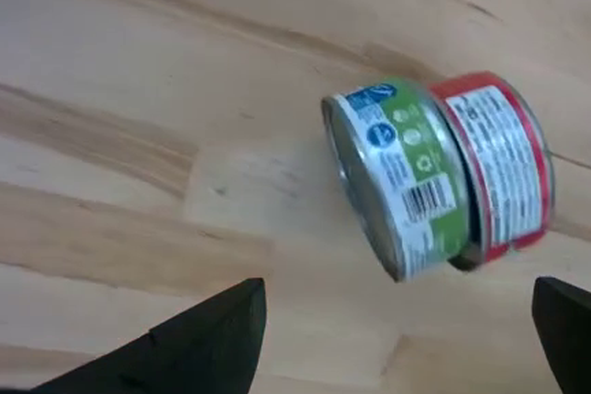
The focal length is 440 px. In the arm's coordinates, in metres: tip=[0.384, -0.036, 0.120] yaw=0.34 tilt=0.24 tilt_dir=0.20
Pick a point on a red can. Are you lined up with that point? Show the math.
Red can: pixel (490, 118)
Where the gripper would land: (323, 160)
Offset right in the picture ≈ 0.055 m
Offset up in the picture ≈ 0.030 m
Picture right, in the arm's axes = (cos(yaw), sin(yaw)) = (cos(0.34), sin(0.34)) = (0.943, 0.333)
Picture up, in the arm's axes = (-sin(yaw), cos(yaw)) = (-0.333, 0.943)
Move = offset right × picture right + offset up × picture up = 0.055 × (0.943, 0.333) + 0.030 × (-0.333, 0.943) = (0.042, 0.047) m
Target = tip + move = (0.384, -0.036) + (0.042, 0.047) = (0.426, 0.011) m
Length of the move = √(0.042² + 0.047²) = 0.063 m
Lined up (within 0.02 m)? 0.063 ≥ 0.02, so no
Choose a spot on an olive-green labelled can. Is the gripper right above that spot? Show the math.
Olive-green labelled can: pixel (393, 144)
Where the gripper would land: (323, 160)
Offset right in the picture ≈ 0.015 m
Offset up in the picture ≈ 0.024 m
Picture right, in the arm's axes = (cos(yaw), sin(yaw)) = (cos(0.34), sin(0.34)) = (0.943, 0.333)
Picture up, in the arm's axes = (-sin(yaw), cos(yaw)) = (-0.333, 0.943)
Move = offset right × picture right + offset up × picture up = 0.015 × (0.943, 0.333) + 0.024 × (-0.333, 0.943) = (0.006, 0.028) m
Target = tip + move = (0.384, -0.036) + (0.006, 0.028) = (0.390, -0.008) m
Length of the move = √(0.006² + 0.028²) = 0.029 m
Lined up (within 0.02 m)? 0.029 ≥ 0.02, so no
